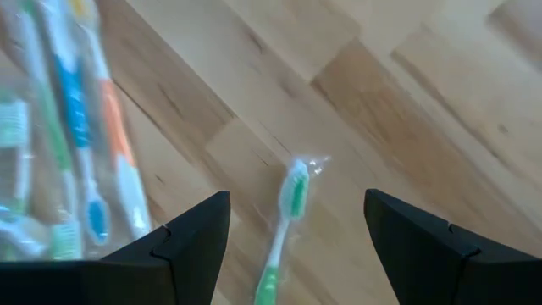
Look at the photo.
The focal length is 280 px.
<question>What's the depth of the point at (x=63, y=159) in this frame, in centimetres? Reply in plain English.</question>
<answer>The estimated depth of the point at (x=63, y=159) from the camera is 18.2 cm.</answer>
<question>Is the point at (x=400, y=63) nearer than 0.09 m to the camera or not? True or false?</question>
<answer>false</answer>
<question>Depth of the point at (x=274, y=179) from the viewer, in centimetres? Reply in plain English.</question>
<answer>The range from the camera to the point at (x=274, y=179) is 16.8 cm.</answer>
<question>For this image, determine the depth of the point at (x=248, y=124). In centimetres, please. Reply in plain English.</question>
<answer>The distance from the camera to the point at (x=248, y=124) is 16.9 cm.</answer>
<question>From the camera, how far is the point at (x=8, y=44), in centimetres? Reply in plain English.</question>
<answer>The distance from the camera to the point at (x=8, y=44) is 18.9 cm.</answer>
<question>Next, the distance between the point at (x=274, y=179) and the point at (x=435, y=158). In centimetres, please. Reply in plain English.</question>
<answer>The straight-line distance between the point at (x=274, y=179) and the point at (x=435, y=158) is 9.3 cm.</answer>
